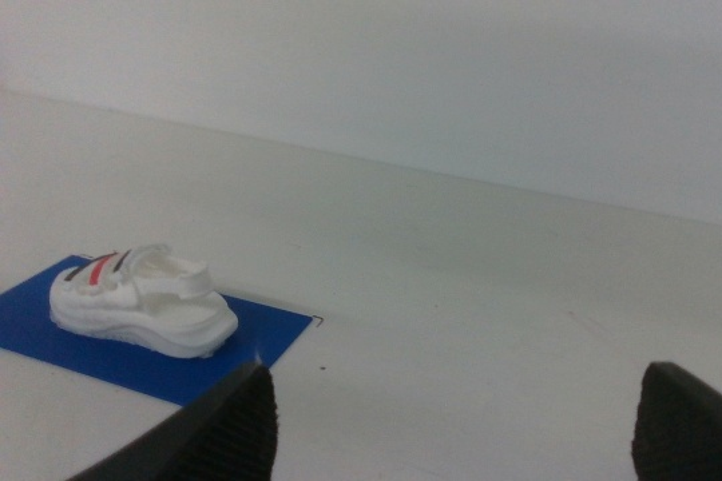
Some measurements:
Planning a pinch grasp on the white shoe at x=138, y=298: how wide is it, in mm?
It measures about 62 mm.
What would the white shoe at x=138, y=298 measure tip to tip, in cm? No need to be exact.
I'd say 11 cm.
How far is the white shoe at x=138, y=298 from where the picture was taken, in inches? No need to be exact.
About 14 in.
